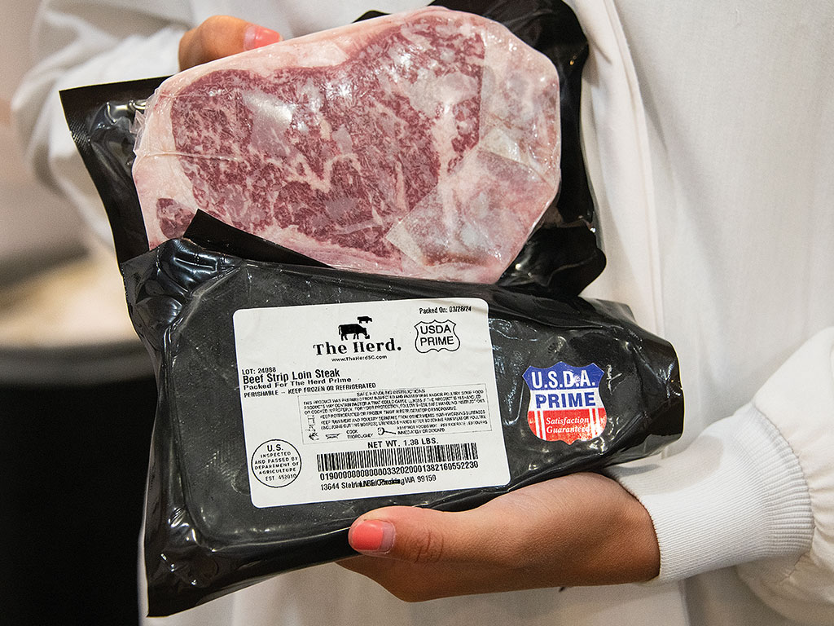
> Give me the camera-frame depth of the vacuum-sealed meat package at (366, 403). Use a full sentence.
The photo places the vacuum-sealed meat package at (366, 403) at a depth of 36.3 cm.
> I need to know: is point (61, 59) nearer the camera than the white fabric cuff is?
Nope
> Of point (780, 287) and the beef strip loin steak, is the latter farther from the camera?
Nope
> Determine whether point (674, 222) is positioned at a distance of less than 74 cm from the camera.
Yep
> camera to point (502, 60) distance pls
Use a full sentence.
In this image, the depth of point (502, 60) is roughly 40.5 cm.
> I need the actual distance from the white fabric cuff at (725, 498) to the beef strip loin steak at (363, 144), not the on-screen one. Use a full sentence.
From the white fabric cuff at (725, 498) to the beef strip loin steak at (363, 144) it is 22.1 cm.
